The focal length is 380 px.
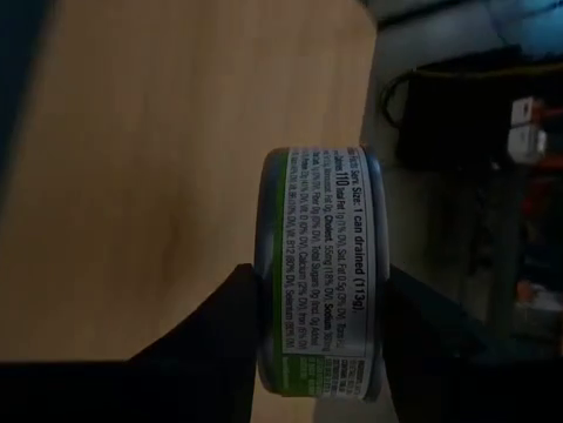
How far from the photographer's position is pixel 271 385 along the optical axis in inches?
3.76

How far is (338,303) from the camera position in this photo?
3.46 inches

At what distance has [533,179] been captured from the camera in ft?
7.03

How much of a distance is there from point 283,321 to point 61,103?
0.335 ft

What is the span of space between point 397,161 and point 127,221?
195.1 cm

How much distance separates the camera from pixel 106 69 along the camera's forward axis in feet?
0.44

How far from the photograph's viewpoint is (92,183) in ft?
0.45

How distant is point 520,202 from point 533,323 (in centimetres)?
68.0

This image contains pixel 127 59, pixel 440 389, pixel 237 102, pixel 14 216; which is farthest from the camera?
pixel 237 102

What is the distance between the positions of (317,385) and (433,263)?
2439 mm

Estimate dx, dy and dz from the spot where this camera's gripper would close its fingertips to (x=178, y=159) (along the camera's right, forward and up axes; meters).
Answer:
(-0.052, 0.051, 0.041)

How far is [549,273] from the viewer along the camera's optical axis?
2.08 meters

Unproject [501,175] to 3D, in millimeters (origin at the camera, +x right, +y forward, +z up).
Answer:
(1246, 2185, 202)

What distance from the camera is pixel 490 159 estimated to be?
1.85 metres

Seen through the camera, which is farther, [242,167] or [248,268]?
[242,167]

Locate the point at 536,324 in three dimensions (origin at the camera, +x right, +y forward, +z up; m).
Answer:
(1.423, 2.142, -0.632)

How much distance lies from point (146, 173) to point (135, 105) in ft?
0.09

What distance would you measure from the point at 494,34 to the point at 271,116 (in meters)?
2.79

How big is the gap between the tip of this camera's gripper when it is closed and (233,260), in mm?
88

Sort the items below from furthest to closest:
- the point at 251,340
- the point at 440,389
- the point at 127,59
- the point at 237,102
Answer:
1. the point at 237,102
2. the point at 127,59
3. the point at 251,340
4. the point at 440,389

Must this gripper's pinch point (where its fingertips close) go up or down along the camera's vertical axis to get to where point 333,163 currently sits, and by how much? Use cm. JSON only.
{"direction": "up", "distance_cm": 3.2}

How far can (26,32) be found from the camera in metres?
0.12

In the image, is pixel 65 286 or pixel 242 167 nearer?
pixel 65 286

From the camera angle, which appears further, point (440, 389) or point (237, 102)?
point (237, 102)

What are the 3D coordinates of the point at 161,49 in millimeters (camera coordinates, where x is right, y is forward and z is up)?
(-47, 150, 64)

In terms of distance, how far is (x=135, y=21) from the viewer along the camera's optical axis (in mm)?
141

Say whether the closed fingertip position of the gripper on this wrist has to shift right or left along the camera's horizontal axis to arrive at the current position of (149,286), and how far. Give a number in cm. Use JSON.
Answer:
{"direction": "left", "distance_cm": 6.3}
